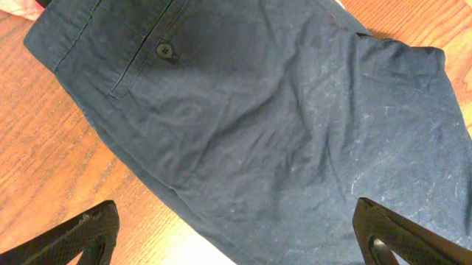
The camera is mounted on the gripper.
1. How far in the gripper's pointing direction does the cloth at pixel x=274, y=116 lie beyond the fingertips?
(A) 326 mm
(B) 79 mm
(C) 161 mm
(C)
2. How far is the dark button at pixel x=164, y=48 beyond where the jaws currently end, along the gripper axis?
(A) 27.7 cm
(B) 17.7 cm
(B)
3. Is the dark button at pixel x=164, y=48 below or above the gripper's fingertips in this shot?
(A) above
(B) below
(A)
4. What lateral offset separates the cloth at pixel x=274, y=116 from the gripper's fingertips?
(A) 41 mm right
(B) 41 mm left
(A)
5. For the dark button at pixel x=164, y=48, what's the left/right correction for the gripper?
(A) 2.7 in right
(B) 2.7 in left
(B)
